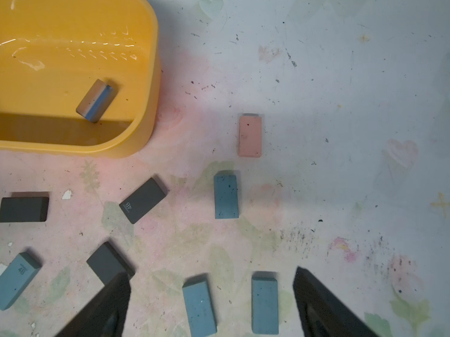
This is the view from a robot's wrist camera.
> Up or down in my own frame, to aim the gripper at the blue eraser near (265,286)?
The gripper should go down.
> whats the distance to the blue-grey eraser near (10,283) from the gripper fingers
Around 232 mm, I'd say.
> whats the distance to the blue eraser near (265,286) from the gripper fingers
Around 138 mm, I'd say.
